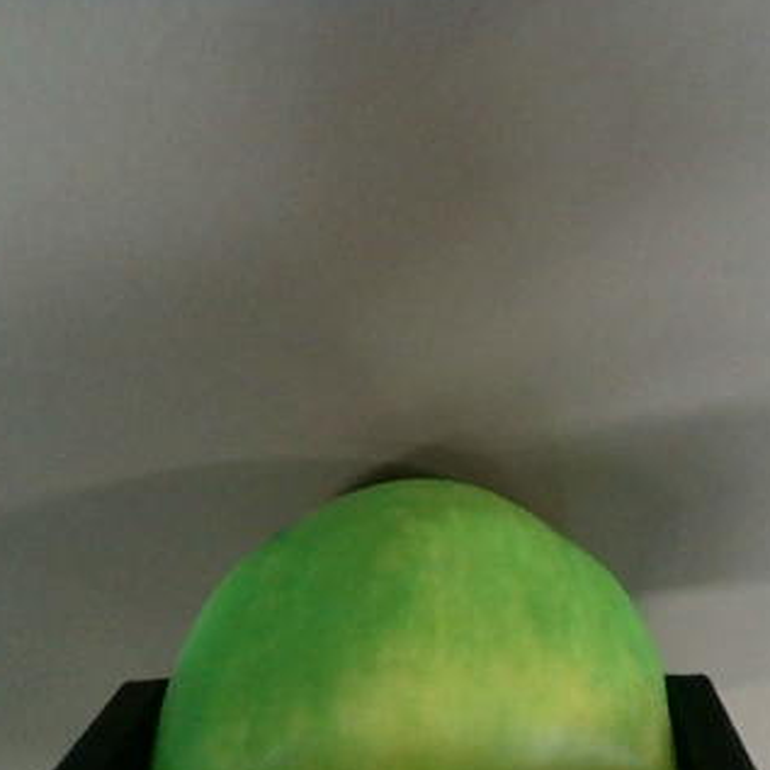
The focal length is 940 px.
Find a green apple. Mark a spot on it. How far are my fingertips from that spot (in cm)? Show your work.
Where the fingertips would meet: pixel (417, 703), depth ≈ 16.4 cm
Green apple: pixel (416, 734), depth ≈ 11.1 cm
Ahead = object depth − fingertip depth = 11.1 − 16.4 = -5.3 cm
Right of the fingertips ≈ 0.3 cm
Down from the fingertips ≈ -1.5 cm
Total distance = √(ahead² + right² + down²) = √((-5.3)² + 0.3² + (-1.5)²) = 5.5 cm
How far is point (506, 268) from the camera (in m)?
0.14
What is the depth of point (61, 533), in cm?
16.9
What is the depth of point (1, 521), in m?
0.17
